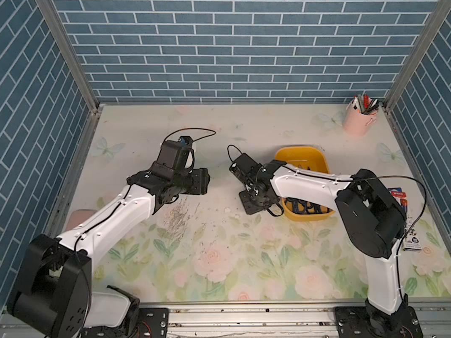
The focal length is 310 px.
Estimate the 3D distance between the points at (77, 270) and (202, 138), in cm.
42.6
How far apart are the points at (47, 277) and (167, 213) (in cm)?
47.6
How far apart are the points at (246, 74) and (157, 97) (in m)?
0.378
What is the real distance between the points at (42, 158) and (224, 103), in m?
0.669
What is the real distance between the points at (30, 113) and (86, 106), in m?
0.373
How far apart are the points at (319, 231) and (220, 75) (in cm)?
63.9
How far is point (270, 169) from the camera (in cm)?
71.4
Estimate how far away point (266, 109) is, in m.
1.225
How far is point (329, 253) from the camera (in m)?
0.871
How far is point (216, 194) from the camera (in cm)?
98.4
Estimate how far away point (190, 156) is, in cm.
71.2
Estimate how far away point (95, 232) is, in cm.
47.8
